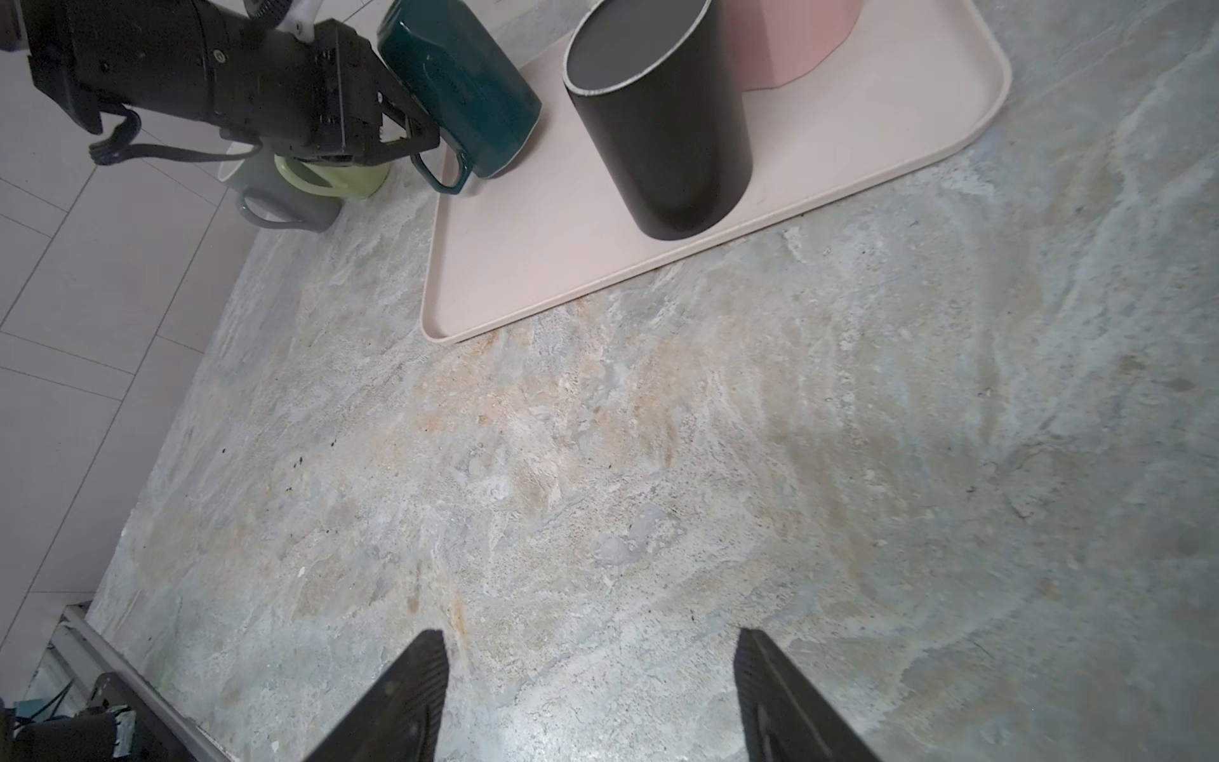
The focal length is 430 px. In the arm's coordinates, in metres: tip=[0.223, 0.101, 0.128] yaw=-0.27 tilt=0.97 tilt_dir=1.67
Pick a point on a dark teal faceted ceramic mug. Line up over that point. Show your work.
Dark teal faceted ceramic mug: at (460, 85)
Going straight down, the gripper lands at: (719, 629)
Gap right in the image ≈ -0.142 m
Gap up in the image ≈ 0.360 m
Image right, in the arm's axes = (cos(yaw), sin(yaw)) = (cos(-0.27), sin(-0.27)) = (0.964, -0.267)
Image up, in the arm's axes = (-sin(yaw), cos(yaw)) = (0.267, 0.964)
Move = gap right × image right + gap up × image up = -0.142 × (0.964, -0.267) + 0.360 × (0.267, 0.964) = (-0.041, 0.385) m
New position = tip + move = (0.223, 0.101) + (-0.041, 0.385) = (0.182, 0.486) m
Distance to move = √((-0.041)² + 0.385²) = 0.387 m
Already lined up (within 0.02 m)? 0.387 ≥ 0.02, so no
